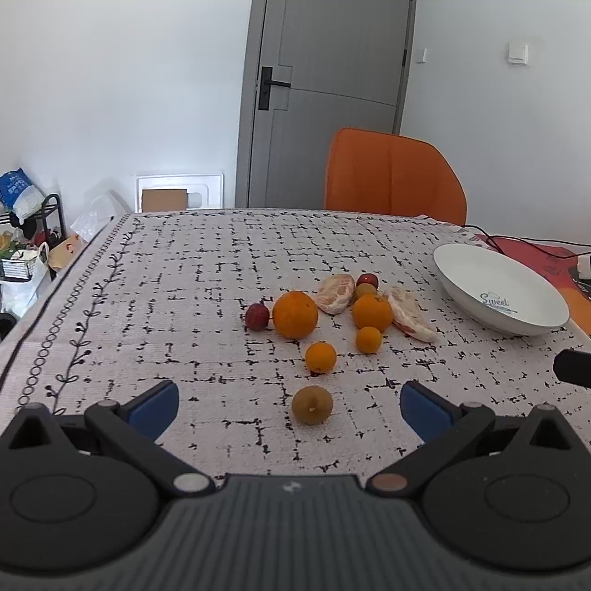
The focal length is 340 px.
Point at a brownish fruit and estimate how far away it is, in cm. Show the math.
Pixel: (312, 405)
Edge pixels: (291, 405), (333, 405)
Size in pixels = 333 - 291 = 42 px
Physical size ~ 2.8 cm
Depth = focal length * physical size / size in pixels = 340 * 2.8 / 42 = 22.7 cm
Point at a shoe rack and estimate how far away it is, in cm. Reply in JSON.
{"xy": [17, 227], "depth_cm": 134.4}
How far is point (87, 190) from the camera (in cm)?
152.0
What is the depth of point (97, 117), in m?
1.33
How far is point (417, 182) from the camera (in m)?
0.90
